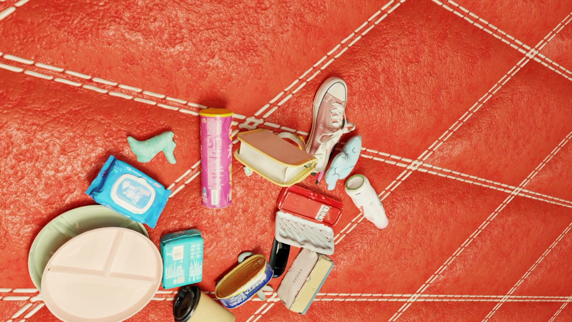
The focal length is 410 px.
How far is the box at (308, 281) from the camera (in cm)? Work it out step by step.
Endpoints: (319, 253), (287, 308)
Physical size ≈ 17.2 cm
Size in pixels = √((319 − 287)² + (308 − 253)²) = 64 px
Depth = focal length × physical size ÷ size in pixels = 410 × 17.2 ÷ 64 = 110.2 cm
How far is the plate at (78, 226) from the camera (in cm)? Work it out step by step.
Endpoints: (31, 279), (142, 224)
Physical size ≈ 25.9 cm
Size in pixels = √((142 − 31)² + (279 − 224)²) = 124 px
Depth = focal length × physical size ÷ size in pixels = 410 × 25.9 ÷ 124 = 85.6 cm
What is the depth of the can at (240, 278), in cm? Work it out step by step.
Endpoints: (224, 306), (270, 265)
Physical size ≈ 14.9 cm
Size in pixels = √((270 − 224)² + (306 − 265)²) = 62 px
Depth = focal length × physical size ÷ size in pixels = 410 × 14.9 ÷ 62 = 98.5 cm
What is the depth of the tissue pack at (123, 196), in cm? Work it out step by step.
Endpoints: (97, 175), (162, 210)
Physical size ≈ 15.0 cm
Size in pixels = √((162 − 97)² + (210 − 175)²) = 74 px
Depth = focal length × physical size ÷ size in pixels = 410 × 15.0 ÷ 74 = 83.1 cm
